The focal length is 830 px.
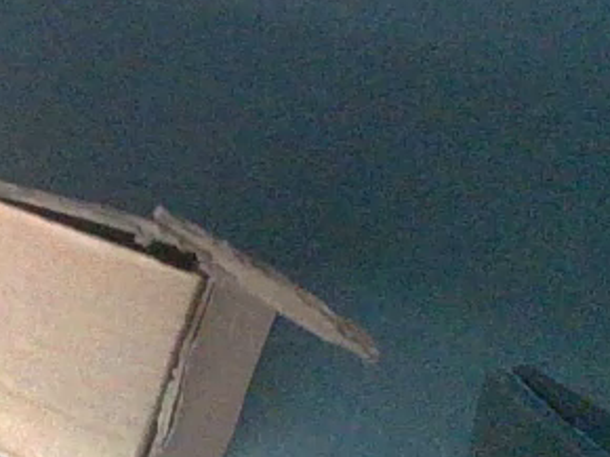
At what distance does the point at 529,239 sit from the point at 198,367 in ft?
0.393

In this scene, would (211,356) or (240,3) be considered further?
(240,3)

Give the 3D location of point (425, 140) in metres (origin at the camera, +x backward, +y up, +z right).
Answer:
(-0.265, 0.028, 0.037)

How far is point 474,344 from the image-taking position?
0.832ft

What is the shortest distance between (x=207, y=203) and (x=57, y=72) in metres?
0.074

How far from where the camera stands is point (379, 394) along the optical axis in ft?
0.829

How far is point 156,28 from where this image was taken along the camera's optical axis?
0.919 feet

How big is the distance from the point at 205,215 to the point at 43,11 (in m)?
0.099

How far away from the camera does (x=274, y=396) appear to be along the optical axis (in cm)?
25.5

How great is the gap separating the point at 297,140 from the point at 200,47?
0.047 meters

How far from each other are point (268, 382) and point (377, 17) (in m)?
0.122

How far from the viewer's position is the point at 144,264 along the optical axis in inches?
6.71

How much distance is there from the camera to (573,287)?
254mm

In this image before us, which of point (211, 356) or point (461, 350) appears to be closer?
point (211, 356)

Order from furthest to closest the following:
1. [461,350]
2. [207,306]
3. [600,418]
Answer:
[461,350] > [207,306] > [600,418]

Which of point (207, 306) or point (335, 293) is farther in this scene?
point (335, 293)

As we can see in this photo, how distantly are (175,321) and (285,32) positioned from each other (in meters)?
0.138

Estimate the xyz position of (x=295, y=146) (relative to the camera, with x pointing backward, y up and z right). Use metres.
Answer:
(-0.268, 0.027, -0.003)

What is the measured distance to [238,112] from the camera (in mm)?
272

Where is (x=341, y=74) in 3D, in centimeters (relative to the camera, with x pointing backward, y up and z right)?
(-27.2, 5.0, 1.2)

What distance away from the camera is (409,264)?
25.9 cm

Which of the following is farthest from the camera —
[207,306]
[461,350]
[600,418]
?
[461,350]

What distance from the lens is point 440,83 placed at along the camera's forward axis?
0.881 ft
